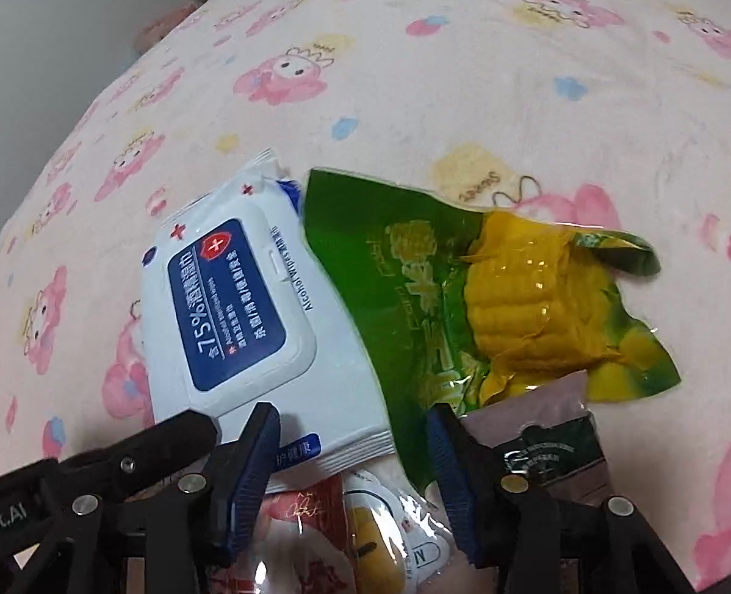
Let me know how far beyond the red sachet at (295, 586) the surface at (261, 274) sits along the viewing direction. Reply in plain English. The difference in camera distance, the surface at (261, 274) minus the red sachet at (295, 586), is 4.4 centimetres.
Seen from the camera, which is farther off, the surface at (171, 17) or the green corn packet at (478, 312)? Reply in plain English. In this photo, of the surface at (171, 17) and the green corn packet at (478, 312), the more distant one is the surface at (171, 17).
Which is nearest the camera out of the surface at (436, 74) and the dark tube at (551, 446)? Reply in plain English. Weighing the surface at (436, 74) against the dark tube at (551, 446) for camera distance, the nearer is the dark tube at (551, 446).
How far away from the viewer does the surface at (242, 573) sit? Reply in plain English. The distance from the camera to the surface at (242, 573) is 10.9 centimetres.
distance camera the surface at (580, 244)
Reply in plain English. Along the camera's viewing axis, the surface at (580, 244) is 10.9 centimetres out.
